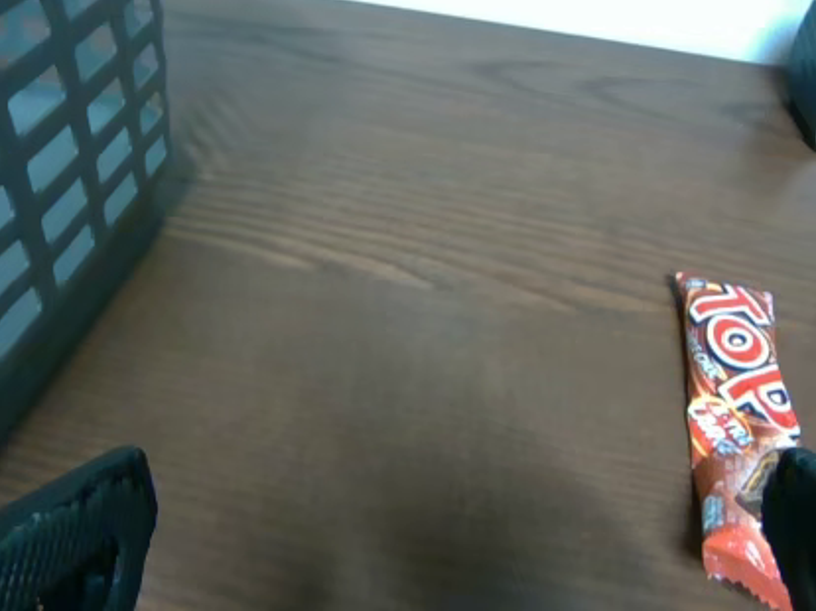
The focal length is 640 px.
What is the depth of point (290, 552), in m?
0.223
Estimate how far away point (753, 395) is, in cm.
27.6
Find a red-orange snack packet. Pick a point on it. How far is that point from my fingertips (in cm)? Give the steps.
Where the fingertips would meet: pixel (448, 484), depth ≈ 9.5 cm
Red-orange snack packet: pixel (740, 416), depth ≈ 26.9 cm
Ahead = object depth − fingertip depth = 26.9 − 9.5 = 17.4 cm
Right of the fingertips ≈ 12.1 cm
Down from the fingertips ≈ 3.4 cm
Total distance = √(ahead² + right² + down²) = √(17.4² + 12.1² + 3.4²) = 21.5 cm
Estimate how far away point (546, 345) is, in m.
0.304
